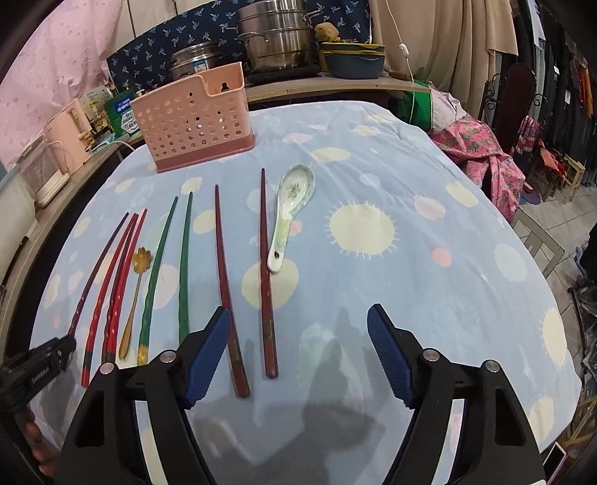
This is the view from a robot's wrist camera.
From where the picture was taken, the point at <426, 282> is about 16.3 centimeters away.
Measured point to point, the point at <240, 444> and the point at <116, 310> are 17.0 centimeters apart.
Seen from the camera, the point at <116, 310> lies at a depth of 16.9 centimeters.
Of the point at <448, 258> and the point at <388, 205>, the more remote from the camera is the point at <388, 205>.
Given the point at <370, 197> and the point at <240, 444>, the farther one from the lens is the point at <370, 197>.
The camera is separated from the point at <234, 88> by 30.4 centimeters.
